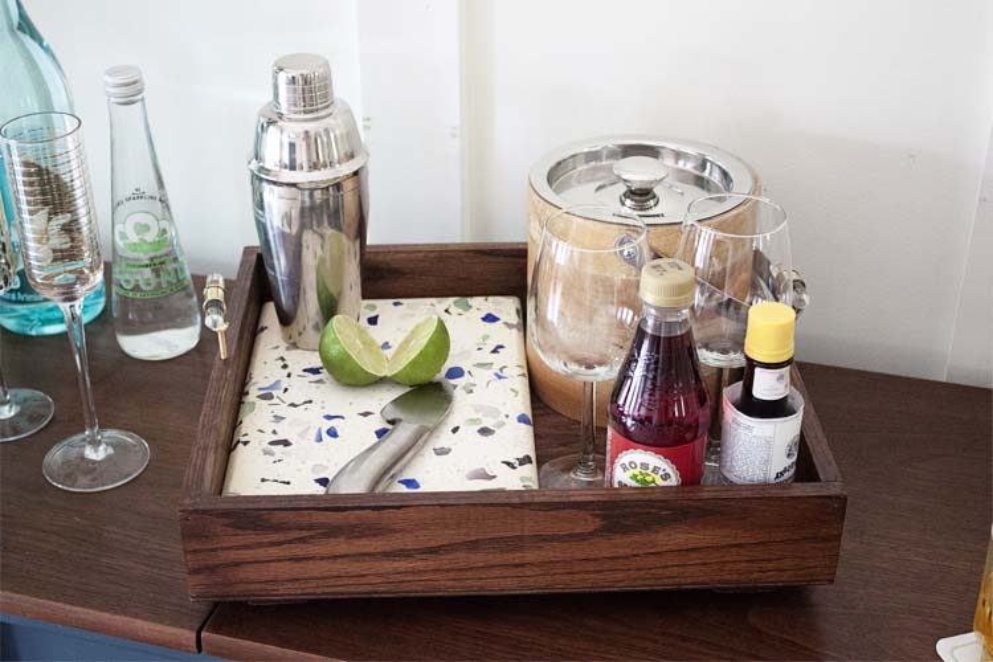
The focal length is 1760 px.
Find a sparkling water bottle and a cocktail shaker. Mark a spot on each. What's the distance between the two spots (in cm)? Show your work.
Sparkling water bottle: at (143, 236), depth ≈ 148.8 cm
Cocktail shaker: at (310, 199), depth ≈ 138.2 cm
Offset across the image ≈ 15.4 cm
Depth offset = 148.8 - 138.2 = 10.6 cm
Distance = √(offset across the image² + depth offset²) = √(15.4² + 10.6²) = 18.7 cm
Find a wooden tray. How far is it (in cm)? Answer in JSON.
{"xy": [487, 519], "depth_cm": 118.8}
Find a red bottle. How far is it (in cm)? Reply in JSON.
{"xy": [660, 391], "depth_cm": 118.8}
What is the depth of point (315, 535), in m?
1.192
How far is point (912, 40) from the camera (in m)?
1.388
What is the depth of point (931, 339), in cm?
150.5
